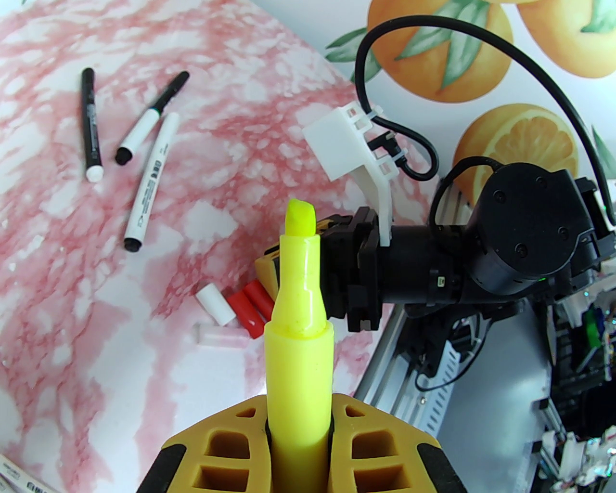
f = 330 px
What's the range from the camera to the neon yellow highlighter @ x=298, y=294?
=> About 0.069 metres
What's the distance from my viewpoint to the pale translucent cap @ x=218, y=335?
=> About 0.227 metres
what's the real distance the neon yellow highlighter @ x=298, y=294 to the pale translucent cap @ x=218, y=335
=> About 0.178 metres
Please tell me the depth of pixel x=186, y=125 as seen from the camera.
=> About 0.295 metres
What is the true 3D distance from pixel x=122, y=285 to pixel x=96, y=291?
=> About 0.021 metres
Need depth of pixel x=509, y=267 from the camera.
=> About 0.121 metres
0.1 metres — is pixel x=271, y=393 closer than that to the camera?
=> Yep
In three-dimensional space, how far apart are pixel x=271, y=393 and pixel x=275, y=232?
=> About 0.240 metres
